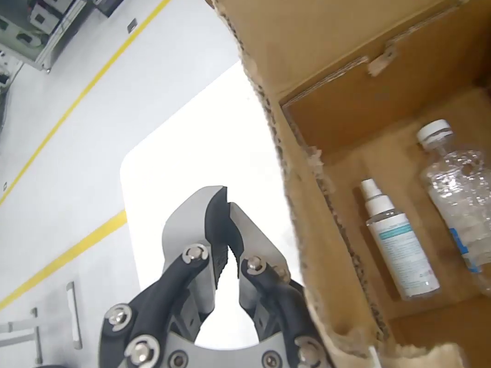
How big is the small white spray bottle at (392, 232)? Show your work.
Physical span: about 14.0 cm
Endpoints: (367, 180), (423, 296)
Span in the image = sqrt((423 - 367)^2 + (296 - 180)^2) = 129 px
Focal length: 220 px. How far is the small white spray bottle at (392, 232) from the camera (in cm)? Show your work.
Distance from the camera = focal length * physical span / span in the image = 220 * 14.0 / 129 = 23.9 cm
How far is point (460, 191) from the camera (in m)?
0.215
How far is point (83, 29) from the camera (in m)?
2.465
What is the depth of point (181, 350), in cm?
6.2
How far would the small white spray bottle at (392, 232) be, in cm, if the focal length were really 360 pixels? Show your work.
Distance from the camera = focal length * physical span / span in the image = 360 * 14.0 / 129 = 39.1 cm
